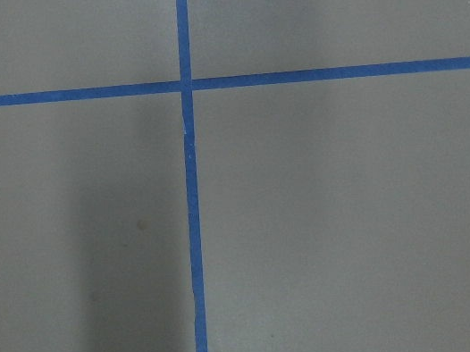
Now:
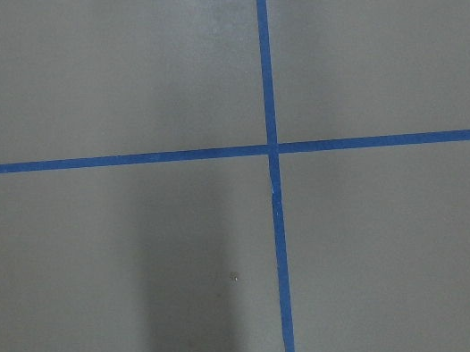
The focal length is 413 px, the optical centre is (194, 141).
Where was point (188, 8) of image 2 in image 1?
out of view
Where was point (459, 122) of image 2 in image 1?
[386, 55]
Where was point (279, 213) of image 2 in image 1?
[191, 156]
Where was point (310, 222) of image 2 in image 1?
[224, 165]
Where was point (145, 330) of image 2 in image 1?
[44, 284]
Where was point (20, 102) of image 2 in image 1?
out of view
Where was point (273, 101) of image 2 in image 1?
[188, 32]
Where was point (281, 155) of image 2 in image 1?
[194, 92]
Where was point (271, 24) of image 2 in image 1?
out of view
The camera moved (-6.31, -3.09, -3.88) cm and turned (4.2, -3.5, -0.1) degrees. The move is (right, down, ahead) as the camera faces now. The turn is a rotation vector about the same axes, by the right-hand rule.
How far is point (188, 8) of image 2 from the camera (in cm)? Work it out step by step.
In image 1: out of view, so can't triangulate
Estimated depth: about 44.9 cm
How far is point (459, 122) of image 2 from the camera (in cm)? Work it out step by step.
In image 1: (386, 55)
Lens distortion: small
Without the rotation = (386, 55) rotated by (-4.2, 3.5, 0.1) degrees = (415, 84)
Disparity in x = 415 - 459 = -44 px
Pixels from centre = 415 - 194 = 221 px
Depth = (focal length * move right - pixels from centre * move ahead) / disparity = (413 * (-6.31) - 221 * (-3.88)) / (-44) = (-2606.03 - (-857.48)) / (-44) = -1748.55 / (-44) = 39.7 cm
